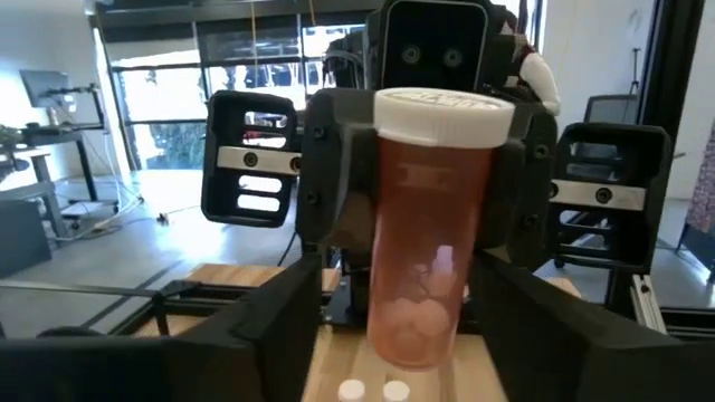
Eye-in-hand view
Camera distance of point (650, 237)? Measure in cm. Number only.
14.1
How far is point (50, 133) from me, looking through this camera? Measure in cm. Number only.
327.2
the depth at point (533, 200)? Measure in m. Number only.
0.126
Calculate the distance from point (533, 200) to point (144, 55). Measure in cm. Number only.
496.2
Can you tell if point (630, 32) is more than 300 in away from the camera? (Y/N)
N
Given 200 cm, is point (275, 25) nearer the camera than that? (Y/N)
N
